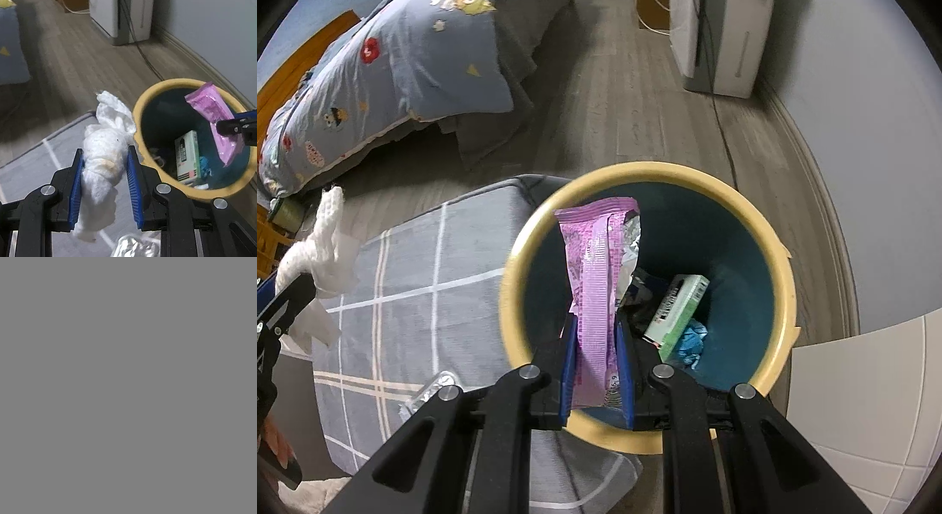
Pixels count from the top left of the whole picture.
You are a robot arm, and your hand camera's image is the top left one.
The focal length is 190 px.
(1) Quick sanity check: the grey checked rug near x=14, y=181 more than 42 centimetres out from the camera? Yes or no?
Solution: no
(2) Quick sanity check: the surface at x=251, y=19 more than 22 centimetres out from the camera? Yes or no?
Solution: yes
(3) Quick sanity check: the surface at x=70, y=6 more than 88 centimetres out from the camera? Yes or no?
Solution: yes
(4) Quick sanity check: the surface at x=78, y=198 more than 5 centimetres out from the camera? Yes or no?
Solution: yes
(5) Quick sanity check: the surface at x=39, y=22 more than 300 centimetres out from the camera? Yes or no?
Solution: no
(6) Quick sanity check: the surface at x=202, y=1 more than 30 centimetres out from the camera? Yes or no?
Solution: yes
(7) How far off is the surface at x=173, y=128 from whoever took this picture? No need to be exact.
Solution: about 50 centimetres
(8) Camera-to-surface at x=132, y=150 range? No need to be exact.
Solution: about 12 centimetres
